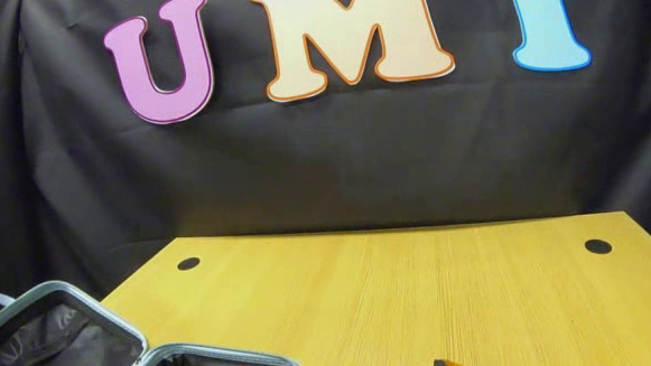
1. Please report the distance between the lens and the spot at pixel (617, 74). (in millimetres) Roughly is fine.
approximately 583 mm
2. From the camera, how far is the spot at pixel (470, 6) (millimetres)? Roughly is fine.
approximately 609 mm
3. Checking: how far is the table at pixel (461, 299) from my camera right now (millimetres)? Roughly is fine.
approximately 509 mm
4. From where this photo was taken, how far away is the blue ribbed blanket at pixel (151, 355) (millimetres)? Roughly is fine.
I don't see a blue ribbed blanket.
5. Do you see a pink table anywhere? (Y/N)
N
